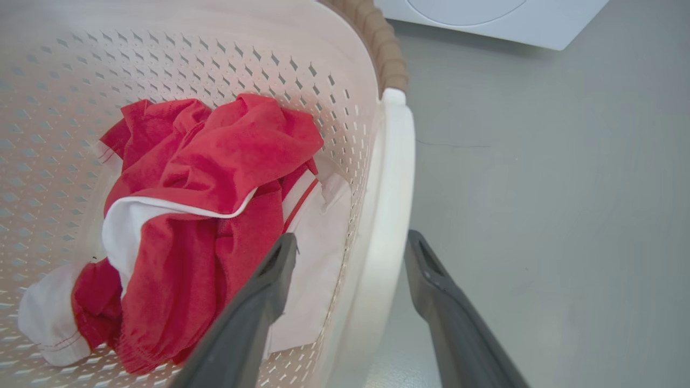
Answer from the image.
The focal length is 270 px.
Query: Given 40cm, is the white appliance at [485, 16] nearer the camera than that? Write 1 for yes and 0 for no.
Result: 1
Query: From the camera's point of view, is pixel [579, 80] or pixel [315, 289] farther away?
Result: Looks like pixel [579, 80].
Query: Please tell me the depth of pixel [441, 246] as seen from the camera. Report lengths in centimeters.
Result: The depth is 22.8cm.
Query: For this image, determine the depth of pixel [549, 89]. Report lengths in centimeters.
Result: Looks like 23.9cm.
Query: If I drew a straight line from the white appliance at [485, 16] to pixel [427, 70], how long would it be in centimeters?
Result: It's about 6.4cm.
